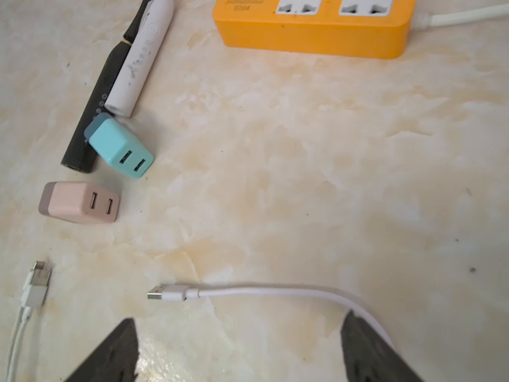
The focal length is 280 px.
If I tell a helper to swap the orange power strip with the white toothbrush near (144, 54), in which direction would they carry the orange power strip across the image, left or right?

Left

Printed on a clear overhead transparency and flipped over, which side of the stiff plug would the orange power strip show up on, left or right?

Left

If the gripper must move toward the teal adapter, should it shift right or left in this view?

Left

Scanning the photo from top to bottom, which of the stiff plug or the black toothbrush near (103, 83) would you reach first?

The black toothbrush

